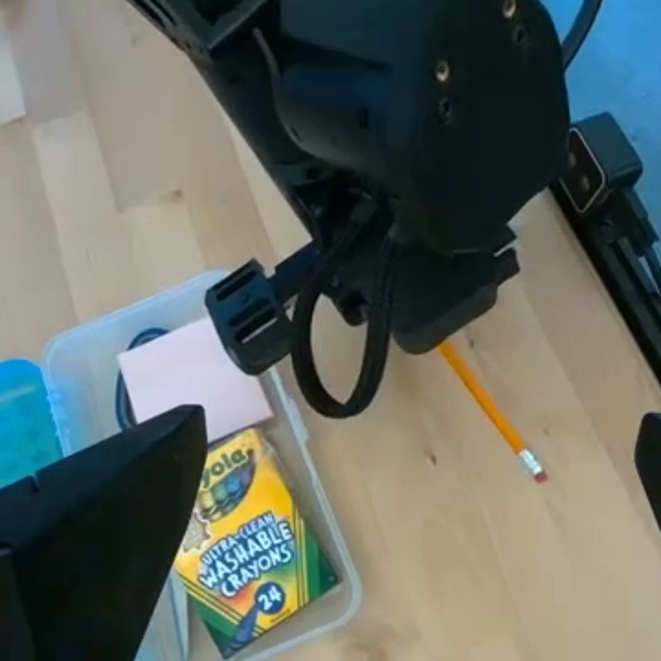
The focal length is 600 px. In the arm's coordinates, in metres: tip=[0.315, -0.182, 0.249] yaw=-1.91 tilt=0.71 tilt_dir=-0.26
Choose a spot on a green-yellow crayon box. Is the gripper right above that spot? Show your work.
Green-yellow crayon box: at (245, 542)
Going straight down, the gripper lands at: (417, 523)
Error right in the image ≈ -0.092 m
Error up in the image ≈ -0.011 m
Image right, in the arm's axes = (cos(yaw), sin(yaw)) = (cos(-1.91), sin(-1.91)) = (-0.333, -0.943)
Image up, in the arm's axes = (-sin(yaw), cos(yaw)) = (0.943, -0.333)
Move = error right × image right + error up × image up = -0.092 × (-0.333, -0.943) + (-0.011) × (0.943, -0.333) = (0.020, 0.090) m
Goal = tip + move = (0.315, -0.182) + (0.020, 0.090) = (0.335, -0.092) m
Distance to move = √(0.020² + 0.090²) = 0.092 m
Lined up (within 0.02 m)? 0.092 ≥ 0.02, so no
